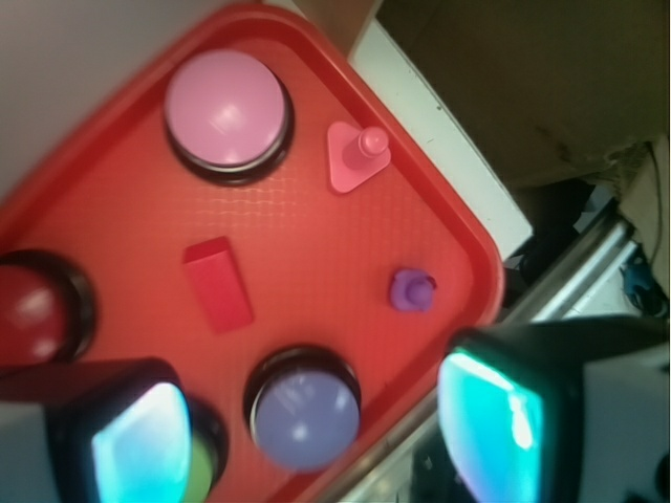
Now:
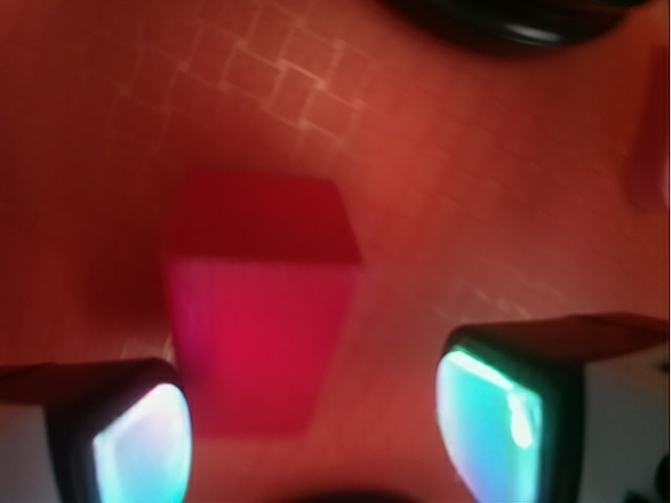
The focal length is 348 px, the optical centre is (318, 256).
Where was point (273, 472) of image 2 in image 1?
[259, 339]
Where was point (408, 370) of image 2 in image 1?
[290, 281]
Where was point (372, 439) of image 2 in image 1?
[291, 314]
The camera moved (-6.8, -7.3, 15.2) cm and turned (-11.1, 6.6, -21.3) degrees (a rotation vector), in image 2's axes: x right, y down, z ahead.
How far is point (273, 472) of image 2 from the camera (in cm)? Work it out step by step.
Same point in image 1: (259, 339)
Lens distortion: too large to triangulate
Estimated depth ≈ 9.4 cm
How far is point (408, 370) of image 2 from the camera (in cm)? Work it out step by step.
Same point in image 1: (290, 281)
Lens distortion: small
With the camera's turn undone = (290, 281) rotated by (11.1, -6.6, 21.3) degrees = (255, 195)
Shift in y = 195 − 370 = -175 px
Pixels from centre = 195 − 256 = -61 px
Depth = (focal length × move down − pixels from centre × move ahead) / shift = (348 × (-7.3) − (-61) × 15.2) / (-175) = (-2540.4 − (-927.2)) / (-175) = -1613.2 / (-175) = 9.2 cm
